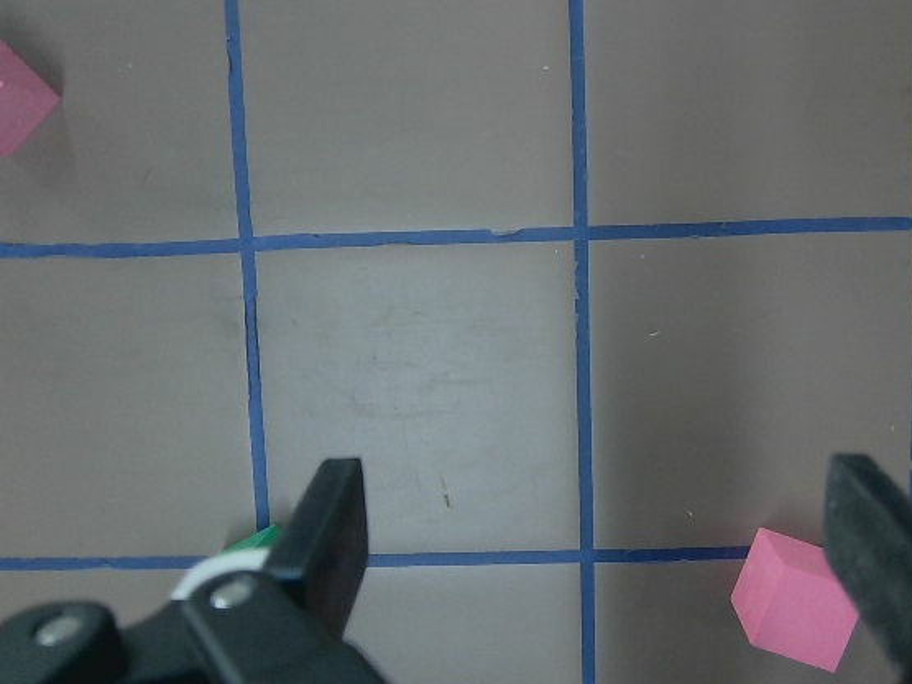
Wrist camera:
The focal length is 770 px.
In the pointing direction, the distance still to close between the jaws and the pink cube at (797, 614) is 11.9 in.
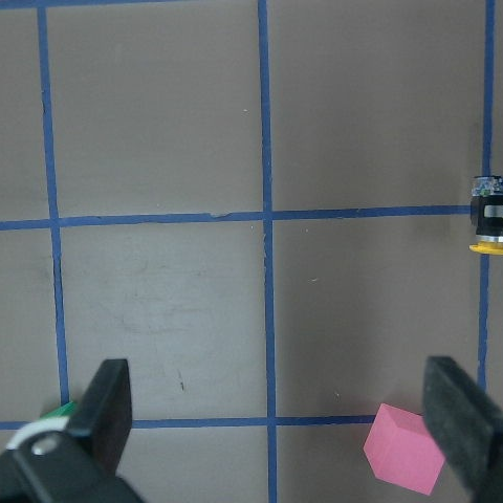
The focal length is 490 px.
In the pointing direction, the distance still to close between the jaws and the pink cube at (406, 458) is 11.9 in.
